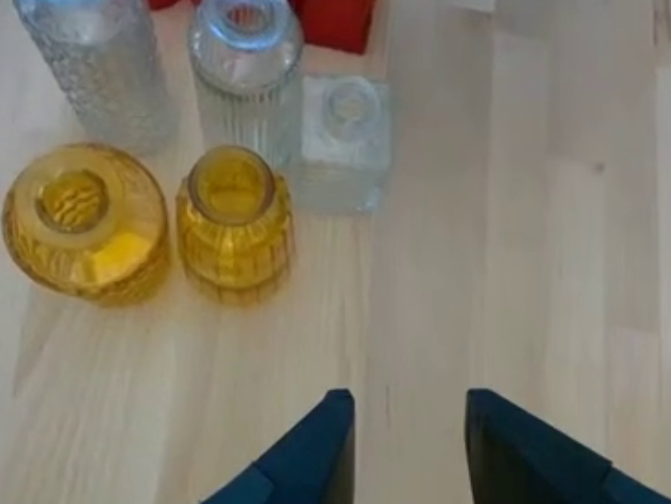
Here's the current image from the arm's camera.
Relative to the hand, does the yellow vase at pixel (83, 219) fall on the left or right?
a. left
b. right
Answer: a
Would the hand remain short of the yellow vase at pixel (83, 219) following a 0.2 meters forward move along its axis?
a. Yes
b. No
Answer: b
